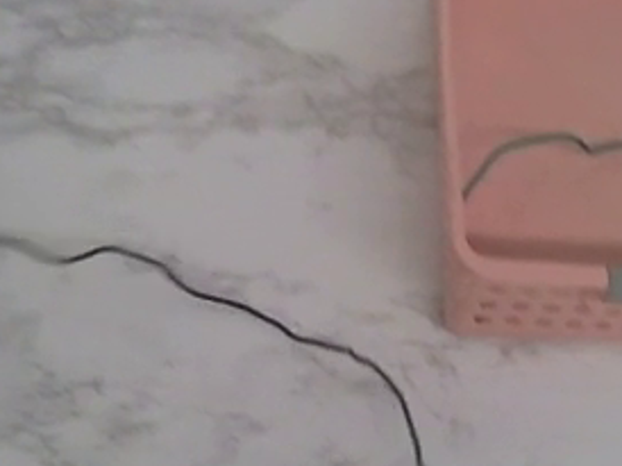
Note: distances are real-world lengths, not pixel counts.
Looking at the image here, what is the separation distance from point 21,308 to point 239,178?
0.134 m

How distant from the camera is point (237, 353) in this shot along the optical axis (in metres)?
0.438

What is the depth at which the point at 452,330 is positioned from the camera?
44.1 centimetres

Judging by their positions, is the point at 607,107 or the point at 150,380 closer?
the point at 150,380

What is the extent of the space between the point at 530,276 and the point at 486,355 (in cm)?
8.3

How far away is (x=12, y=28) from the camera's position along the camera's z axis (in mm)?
555

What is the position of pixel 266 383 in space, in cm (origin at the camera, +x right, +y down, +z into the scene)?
(-2.1, 7.4, 43.0)

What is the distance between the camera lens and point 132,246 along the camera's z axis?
0.472 meters

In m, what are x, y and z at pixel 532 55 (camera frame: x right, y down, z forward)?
(0.134, -0.105, 0.544)

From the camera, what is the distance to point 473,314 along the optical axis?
41.9 cm

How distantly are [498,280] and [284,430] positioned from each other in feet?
0.416

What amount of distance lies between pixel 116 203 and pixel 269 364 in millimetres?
127

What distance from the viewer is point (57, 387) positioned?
1.403ft

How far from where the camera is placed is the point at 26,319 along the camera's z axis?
447 mm

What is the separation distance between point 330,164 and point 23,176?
0.552 feet

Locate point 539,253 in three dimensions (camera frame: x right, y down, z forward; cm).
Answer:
(12.1, 1.1, 46.6)

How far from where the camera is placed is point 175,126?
515 mm

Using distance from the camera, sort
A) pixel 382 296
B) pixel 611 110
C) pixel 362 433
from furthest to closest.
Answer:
pixel 611 110 → pixel 382 296 → pixel 362 433

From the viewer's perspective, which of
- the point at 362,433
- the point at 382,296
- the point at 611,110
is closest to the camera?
the point at 362,433

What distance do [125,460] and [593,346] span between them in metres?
0.238

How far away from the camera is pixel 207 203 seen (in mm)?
487

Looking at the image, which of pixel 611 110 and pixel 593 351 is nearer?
pixel 593 351

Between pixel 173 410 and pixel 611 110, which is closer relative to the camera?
pixel 173 410
